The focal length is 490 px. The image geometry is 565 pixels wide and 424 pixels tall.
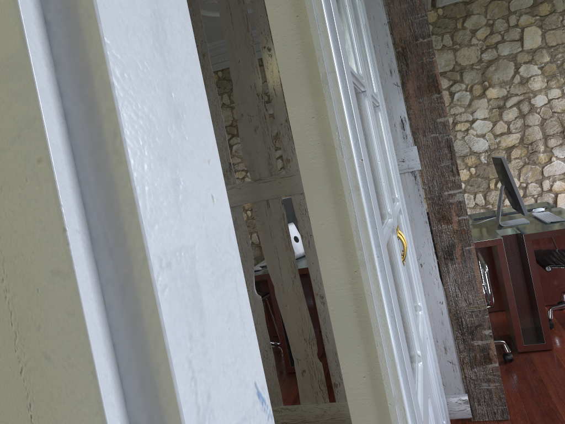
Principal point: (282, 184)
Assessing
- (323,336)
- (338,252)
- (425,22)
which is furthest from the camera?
(323,336)

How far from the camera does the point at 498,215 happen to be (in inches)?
137

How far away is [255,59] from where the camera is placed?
8.57ft

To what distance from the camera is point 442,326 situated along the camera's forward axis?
95.9 inches

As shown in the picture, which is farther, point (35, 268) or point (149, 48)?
point (149, 48)

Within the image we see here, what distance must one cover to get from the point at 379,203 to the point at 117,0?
1207 millimetres

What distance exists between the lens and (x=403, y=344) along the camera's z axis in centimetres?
102

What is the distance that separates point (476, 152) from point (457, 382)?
123 inches

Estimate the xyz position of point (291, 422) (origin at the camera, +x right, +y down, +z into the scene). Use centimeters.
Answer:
(5, 130, 268)

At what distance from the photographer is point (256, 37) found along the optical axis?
17.9 feet

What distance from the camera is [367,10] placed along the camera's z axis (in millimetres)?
2435

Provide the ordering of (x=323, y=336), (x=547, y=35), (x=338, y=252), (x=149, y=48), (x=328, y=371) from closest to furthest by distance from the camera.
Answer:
(x=149, y=48), (x=338, y=252), (x=323, y=336), (x=328, y=371), (x=547, y=35)

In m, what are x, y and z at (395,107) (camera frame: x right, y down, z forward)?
(0.56, -0.38, 2.43)

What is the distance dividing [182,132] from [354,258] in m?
0.78

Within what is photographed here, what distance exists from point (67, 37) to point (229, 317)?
6.2 inches

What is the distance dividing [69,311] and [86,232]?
32 millimetres

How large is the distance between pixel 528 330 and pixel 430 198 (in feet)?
5.06

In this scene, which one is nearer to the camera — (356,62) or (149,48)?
(149,48)

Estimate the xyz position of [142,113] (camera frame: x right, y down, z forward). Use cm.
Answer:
(-6, -3, 22)

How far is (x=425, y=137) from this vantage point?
2.39 meters

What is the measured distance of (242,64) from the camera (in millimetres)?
2634

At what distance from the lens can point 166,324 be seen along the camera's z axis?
20cm

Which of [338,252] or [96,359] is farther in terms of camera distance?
[338,252]
